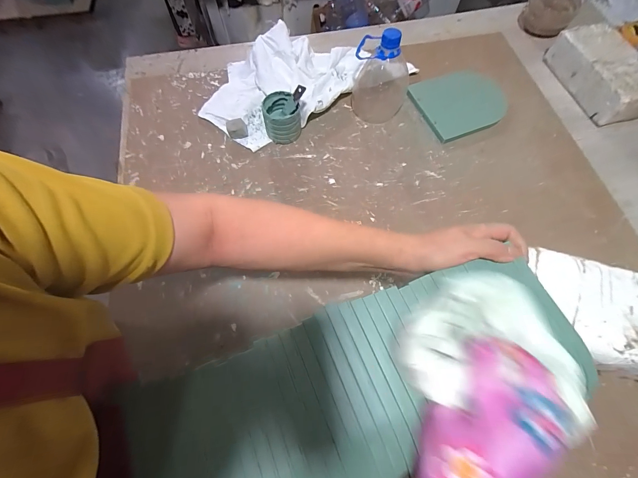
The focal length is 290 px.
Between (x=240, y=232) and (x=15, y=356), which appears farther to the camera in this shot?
(x=240, y=232)

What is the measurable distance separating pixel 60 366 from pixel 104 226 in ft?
0.33

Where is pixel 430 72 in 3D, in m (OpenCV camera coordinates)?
(0.242, -0.362, 0.623)

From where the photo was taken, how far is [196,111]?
0.56 m

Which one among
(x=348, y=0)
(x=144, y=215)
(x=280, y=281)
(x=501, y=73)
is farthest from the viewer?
(x=348, y=0)

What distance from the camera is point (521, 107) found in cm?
56.2

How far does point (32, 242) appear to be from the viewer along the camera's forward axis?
17.7cm

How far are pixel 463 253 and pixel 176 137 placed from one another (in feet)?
1.76

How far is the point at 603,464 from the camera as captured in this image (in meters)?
0.35

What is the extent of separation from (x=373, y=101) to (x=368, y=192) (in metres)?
0.21

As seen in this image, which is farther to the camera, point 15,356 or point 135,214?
point 135,214

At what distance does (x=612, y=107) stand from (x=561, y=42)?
0.555 ft

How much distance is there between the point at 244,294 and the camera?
427 mm

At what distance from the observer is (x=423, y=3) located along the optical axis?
4.319 ft

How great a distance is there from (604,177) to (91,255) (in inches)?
29.35

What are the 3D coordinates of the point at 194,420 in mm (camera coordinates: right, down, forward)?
(-103, 150, 236)

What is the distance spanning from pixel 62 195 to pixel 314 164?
37.7 centimetres

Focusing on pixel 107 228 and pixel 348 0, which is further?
pixel 348 0

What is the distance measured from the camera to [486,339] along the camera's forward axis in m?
0.23

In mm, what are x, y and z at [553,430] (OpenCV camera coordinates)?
(165, 135, 201)

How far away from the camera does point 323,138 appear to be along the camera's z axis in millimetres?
541

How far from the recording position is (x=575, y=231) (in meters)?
0.47

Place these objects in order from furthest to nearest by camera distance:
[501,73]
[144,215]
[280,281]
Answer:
[501,73] > [280,281] > [144,215]
